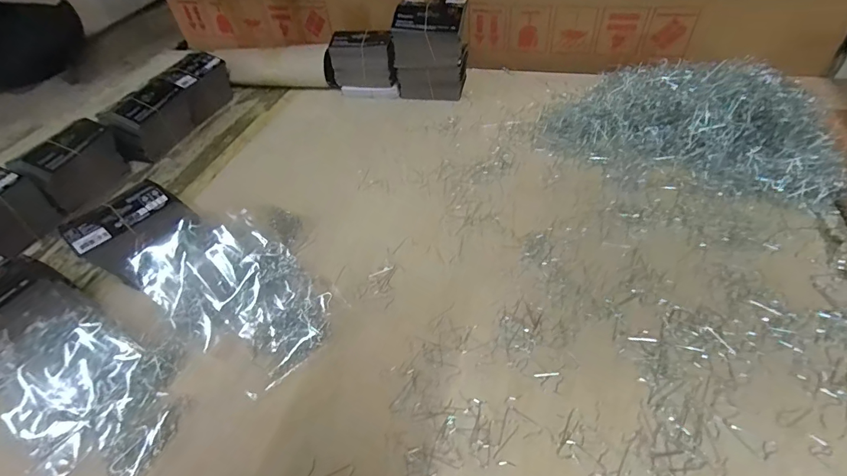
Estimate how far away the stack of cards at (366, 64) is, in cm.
70.5
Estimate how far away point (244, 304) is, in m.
0.395
